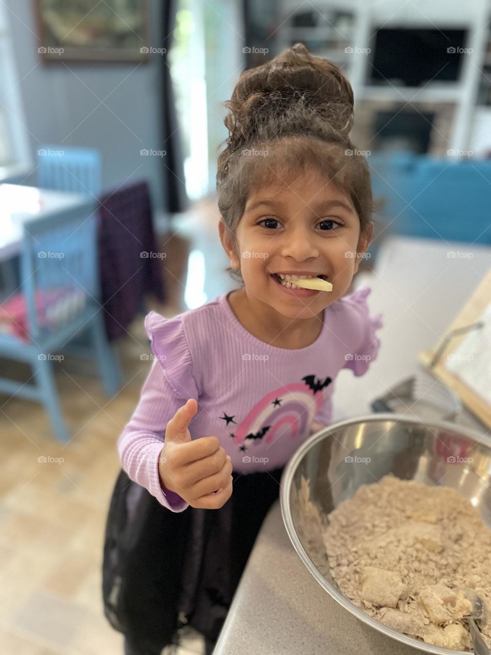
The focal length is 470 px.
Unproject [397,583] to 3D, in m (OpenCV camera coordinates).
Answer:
(0.14, 0.24, 0.44)

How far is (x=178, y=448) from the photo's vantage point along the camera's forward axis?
1.19 feet

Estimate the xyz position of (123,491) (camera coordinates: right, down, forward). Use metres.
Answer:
(-0.15, 0.20, 0.57)

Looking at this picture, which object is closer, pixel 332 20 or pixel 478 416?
pixel 478 416

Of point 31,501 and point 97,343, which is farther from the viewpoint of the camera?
point 97,343

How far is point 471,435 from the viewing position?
543mm

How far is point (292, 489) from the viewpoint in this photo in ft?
1.55

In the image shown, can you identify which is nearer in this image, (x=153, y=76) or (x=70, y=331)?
(x=70, y=331)

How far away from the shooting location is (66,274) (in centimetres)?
153

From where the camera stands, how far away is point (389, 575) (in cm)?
45

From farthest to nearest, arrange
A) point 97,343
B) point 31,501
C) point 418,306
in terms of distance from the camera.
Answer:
point 97,343, point 31,501, point 418,306

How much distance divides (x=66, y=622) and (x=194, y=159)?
112 inches

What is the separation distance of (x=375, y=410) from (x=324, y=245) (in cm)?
38

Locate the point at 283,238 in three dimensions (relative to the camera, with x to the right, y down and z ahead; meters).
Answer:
(0.03, -0.08, 0.40)

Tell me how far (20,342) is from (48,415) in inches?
13.0

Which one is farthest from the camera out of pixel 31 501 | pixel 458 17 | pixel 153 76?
pixel 458 17

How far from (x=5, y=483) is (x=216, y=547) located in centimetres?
109

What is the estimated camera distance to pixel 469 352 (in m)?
0.79

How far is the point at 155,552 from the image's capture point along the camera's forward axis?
0.55 meters

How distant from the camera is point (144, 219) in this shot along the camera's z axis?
1.73m

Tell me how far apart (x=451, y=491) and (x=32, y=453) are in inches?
51.4

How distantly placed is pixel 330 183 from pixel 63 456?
136cm

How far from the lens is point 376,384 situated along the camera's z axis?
777 millimetres
